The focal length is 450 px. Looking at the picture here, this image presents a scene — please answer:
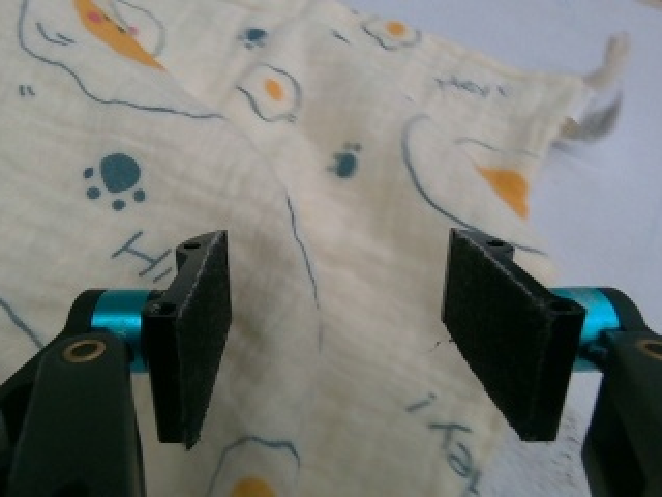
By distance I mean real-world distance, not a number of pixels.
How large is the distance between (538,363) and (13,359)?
0.351 feet

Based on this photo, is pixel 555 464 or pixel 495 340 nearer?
pixel 495 340

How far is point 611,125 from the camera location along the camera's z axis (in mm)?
220

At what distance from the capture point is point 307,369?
11.9 cm

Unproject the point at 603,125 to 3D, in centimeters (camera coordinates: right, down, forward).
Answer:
(12.6, -5.7, 22.0)

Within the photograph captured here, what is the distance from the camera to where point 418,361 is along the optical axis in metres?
0.137

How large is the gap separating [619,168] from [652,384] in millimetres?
172

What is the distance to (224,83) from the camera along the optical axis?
199mm

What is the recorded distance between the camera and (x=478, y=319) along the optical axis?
0.293 ft

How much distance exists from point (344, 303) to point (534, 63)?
18.3cm

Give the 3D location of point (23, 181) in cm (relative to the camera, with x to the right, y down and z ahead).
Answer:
(-9.5, -2.1, 13.0)

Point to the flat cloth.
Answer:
[267, 145]

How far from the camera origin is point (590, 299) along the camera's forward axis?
0.080 metres

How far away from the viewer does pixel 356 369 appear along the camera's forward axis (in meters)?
0.132

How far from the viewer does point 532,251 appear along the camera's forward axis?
0.161 metres

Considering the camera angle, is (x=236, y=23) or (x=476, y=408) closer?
(x=476, y=408)

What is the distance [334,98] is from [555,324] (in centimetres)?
14.7

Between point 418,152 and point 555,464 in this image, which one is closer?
point 555,464
